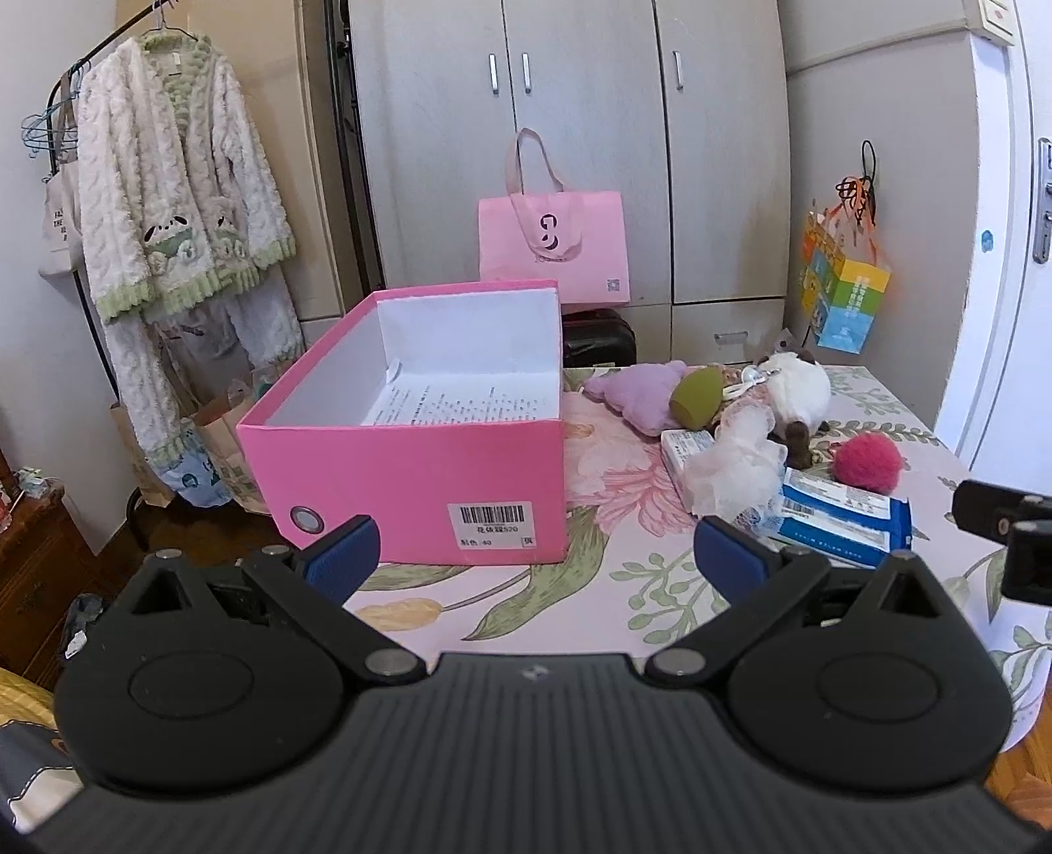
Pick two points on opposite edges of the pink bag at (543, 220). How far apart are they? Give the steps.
Physical size ≈ 31.0 cm
Edge pixels: (478, 222), (623, 218)
Size in pixels = √((623 - 478)² + (222 - 218)²) = 145 px
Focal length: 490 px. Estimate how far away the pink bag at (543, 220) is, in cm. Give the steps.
Depth = focal length × physical size / size in pixels = 490 × 31.0 / 145 = 104.8 cm
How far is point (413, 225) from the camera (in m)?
1.06
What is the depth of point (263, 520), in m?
1.31
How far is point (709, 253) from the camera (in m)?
1.13
